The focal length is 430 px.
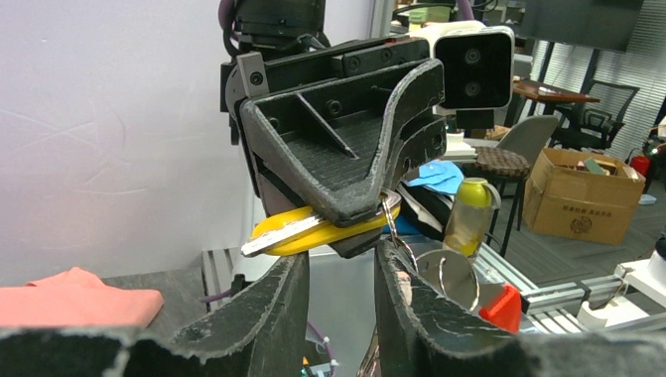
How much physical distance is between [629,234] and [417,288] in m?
3.374

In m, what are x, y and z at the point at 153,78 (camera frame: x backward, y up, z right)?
(-0.658, 0.166, -0.272)

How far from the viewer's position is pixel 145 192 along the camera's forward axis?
724mm

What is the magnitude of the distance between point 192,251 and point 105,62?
0.350 meters

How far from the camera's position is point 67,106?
634mm

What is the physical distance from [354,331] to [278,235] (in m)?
0.560

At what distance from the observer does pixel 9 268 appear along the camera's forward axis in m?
0.694

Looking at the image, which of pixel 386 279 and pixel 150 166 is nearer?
pixel 386 279

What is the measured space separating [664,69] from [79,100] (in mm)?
4028

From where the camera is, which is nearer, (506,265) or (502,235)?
(506,265)

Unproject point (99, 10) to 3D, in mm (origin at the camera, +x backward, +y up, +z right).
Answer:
(-602, 246, -322)

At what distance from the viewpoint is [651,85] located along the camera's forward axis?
332.5 cm

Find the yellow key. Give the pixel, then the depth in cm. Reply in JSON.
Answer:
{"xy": [301, 232], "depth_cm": 13.0}

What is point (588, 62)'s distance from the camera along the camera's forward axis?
382.9cm

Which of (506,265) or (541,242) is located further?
(541,242)

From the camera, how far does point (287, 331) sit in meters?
0.087

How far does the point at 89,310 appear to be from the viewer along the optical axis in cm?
60.7

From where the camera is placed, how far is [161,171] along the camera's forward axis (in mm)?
718
